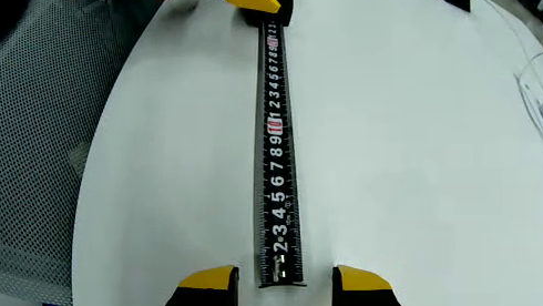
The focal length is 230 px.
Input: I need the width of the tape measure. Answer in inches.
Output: Probably around 0.9 inches.
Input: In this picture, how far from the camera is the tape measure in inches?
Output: About 5.5 inches.
